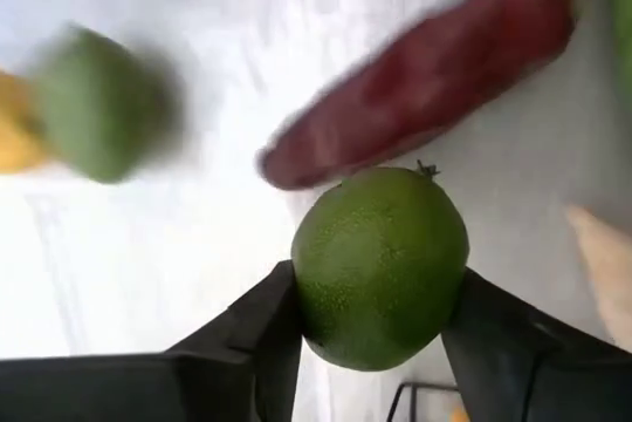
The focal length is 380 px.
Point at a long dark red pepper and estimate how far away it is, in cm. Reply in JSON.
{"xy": [461, 58], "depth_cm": 12.1}
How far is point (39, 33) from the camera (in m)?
0.183
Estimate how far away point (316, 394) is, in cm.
20.9
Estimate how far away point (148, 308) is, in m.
0.217
